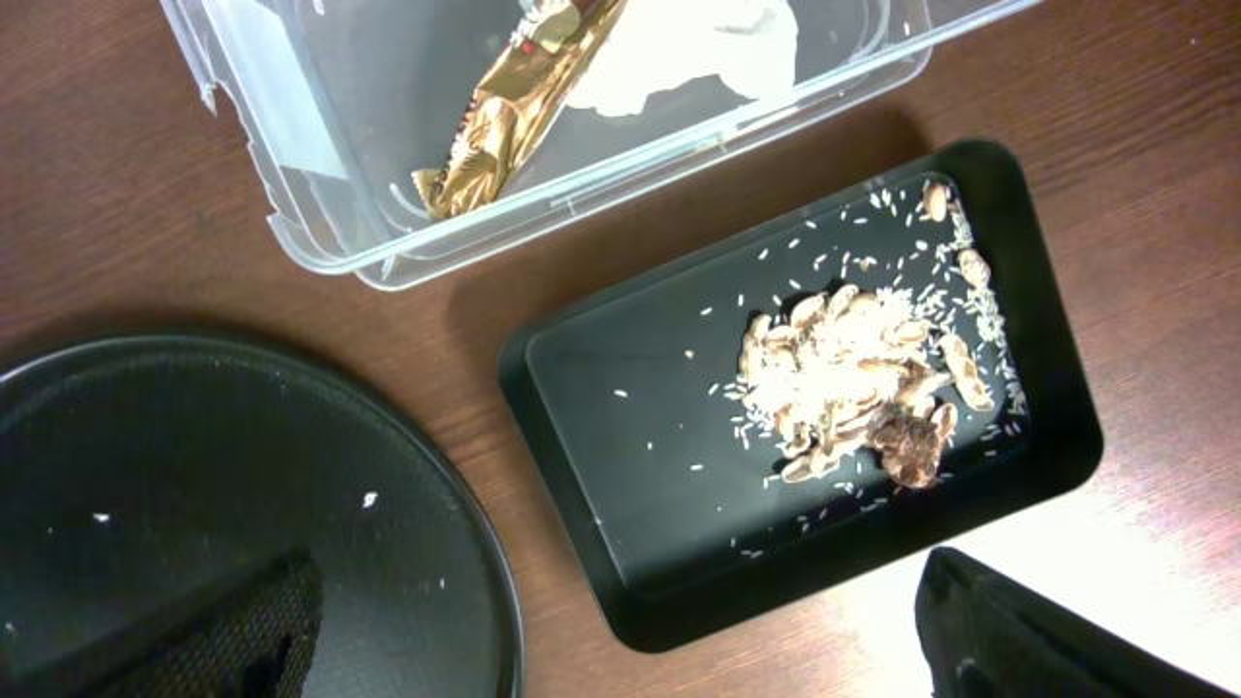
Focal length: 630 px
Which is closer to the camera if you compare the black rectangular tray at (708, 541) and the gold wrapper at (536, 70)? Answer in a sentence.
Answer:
Comparing the black rectangular tray at (708, 541) and the gold wrapper at (536, 70), the smaller distance from the camera belongs to the gold wrapper.
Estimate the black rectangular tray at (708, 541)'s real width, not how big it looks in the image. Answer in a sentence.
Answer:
Side to side, the width of the black rectangular tray at (708, 541) is about 18.9 centimeters.
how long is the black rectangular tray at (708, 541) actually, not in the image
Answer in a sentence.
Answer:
Measured end to end, the black rectangular tray at (708, 541) is approximately 27.4 centimeters.
